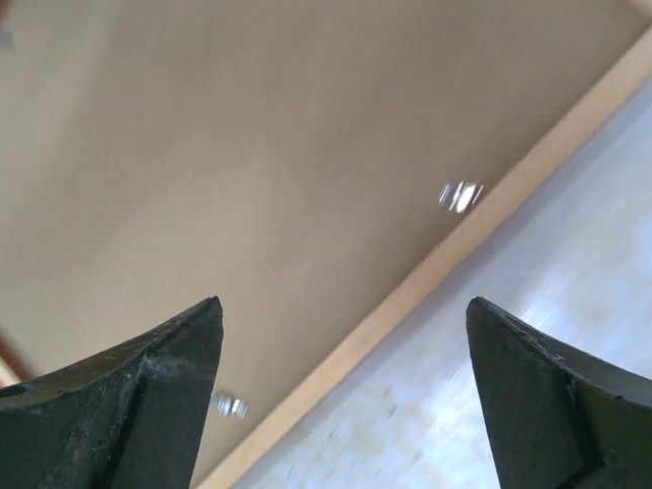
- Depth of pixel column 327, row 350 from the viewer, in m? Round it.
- about 0.25m
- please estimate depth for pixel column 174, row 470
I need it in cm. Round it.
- about 11cm
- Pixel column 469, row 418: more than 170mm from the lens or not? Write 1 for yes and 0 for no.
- 1
